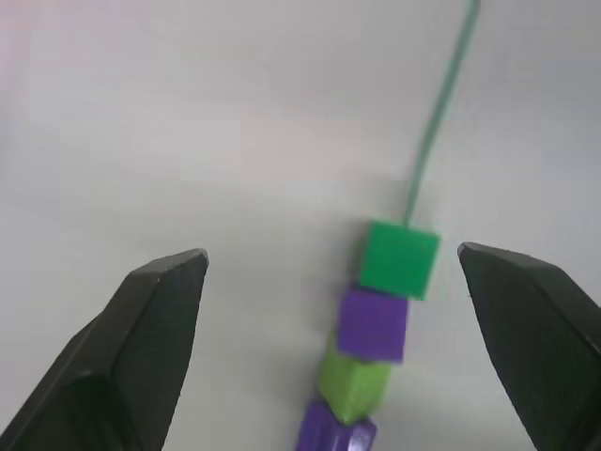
1. What distance separates pixel (202, 268) from the camera? (in m)
0.100m.
2. If you measured straight from pixel (389, 251) to pixel (180, 300) with a ruler, what would you get? (in m)
0.093m.
3. Relative to the camera, is pixel (389, 251) nearer than pixel (479, 318)? True or false?
False.
4. Need depth of pixel (553, 290) from the camera. (in m)
0.068m.
5. Check which of pixel (347, 429) and pixel (180, 300) is farther from the camera.
Pixel (347, 429).
6. Can you tell how far pixel (187, 255) is from the camera? (in m)
0.098m.
7. Report the point-to-point distance between pixel (347, 429) and pixel (553, 290). (in m)
0.124m.
